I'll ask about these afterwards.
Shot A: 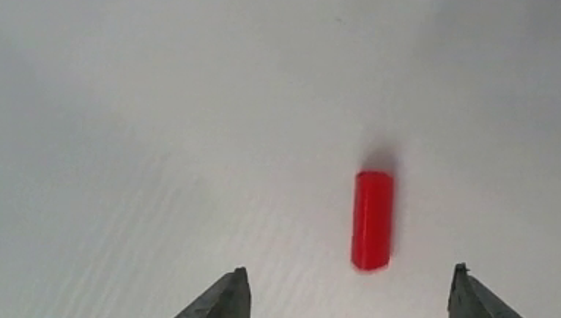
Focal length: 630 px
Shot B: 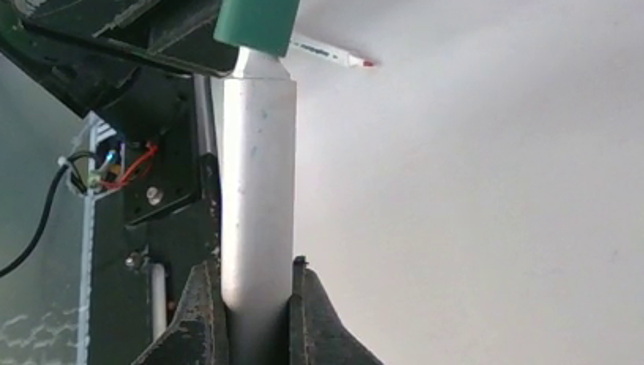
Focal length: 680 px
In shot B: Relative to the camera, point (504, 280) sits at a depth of 15.0 inches.
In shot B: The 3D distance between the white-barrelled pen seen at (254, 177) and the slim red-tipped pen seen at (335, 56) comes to 16.8 inches.
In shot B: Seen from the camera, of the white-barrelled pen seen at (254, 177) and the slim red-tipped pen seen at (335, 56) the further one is the slim red-tipped pen.
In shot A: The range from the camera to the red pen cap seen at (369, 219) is 7.8 inches.
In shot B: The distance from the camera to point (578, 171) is 15.6 inches.
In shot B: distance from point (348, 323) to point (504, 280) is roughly 3.7 inches
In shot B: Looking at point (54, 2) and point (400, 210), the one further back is point (400, 210).
